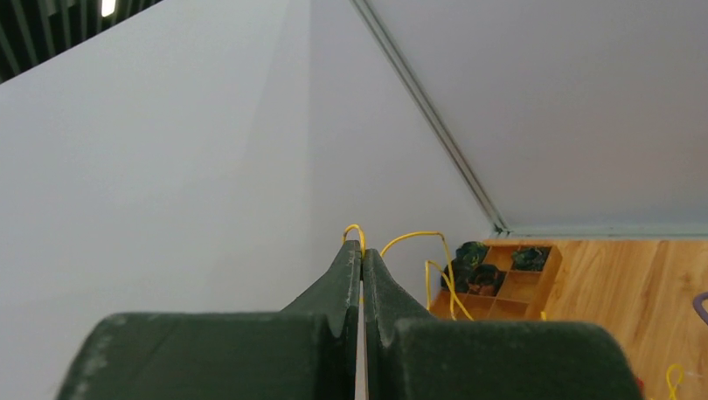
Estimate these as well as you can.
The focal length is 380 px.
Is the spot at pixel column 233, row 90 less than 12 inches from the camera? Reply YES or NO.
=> NO.
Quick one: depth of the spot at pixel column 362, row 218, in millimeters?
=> 876 millimeters.
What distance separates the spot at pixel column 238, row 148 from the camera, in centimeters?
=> 71.6 centimeters.
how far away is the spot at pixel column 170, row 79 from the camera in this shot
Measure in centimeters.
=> 65.2 centimeters.
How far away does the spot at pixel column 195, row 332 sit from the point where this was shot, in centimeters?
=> 3.4 centimeters.
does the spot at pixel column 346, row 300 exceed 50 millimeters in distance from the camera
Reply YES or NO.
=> YES.
